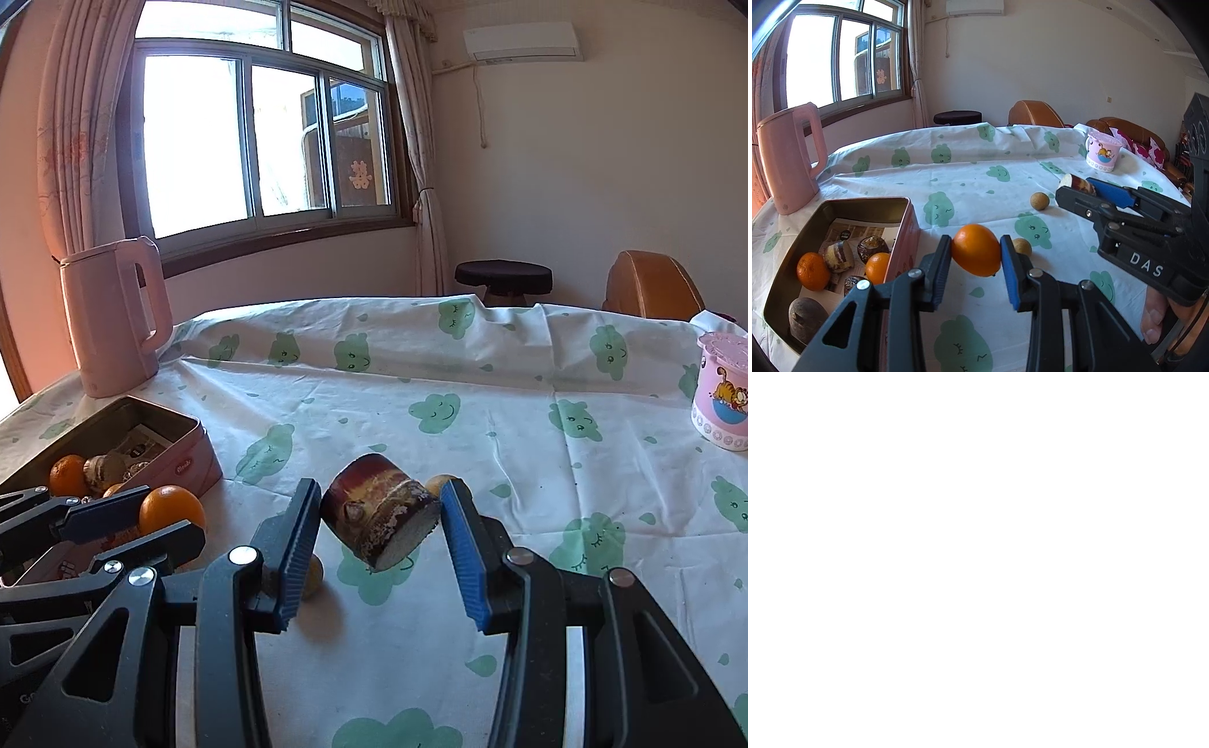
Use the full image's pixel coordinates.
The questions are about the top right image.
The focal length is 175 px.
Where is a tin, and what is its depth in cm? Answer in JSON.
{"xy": [907, 217], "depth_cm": 16.8}
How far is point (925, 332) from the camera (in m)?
0.108
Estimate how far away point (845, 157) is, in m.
0.324
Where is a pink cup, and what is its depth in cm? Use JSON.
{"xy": [1101, 153], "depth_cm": 33.9}
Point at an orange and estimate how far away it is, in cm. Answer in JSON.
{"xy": [976, 249], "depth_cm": 10.6}
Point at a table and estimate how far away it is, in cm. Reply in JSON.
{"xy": [969, 171], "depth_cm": 33.4}
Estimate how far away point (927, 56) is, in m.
1.820
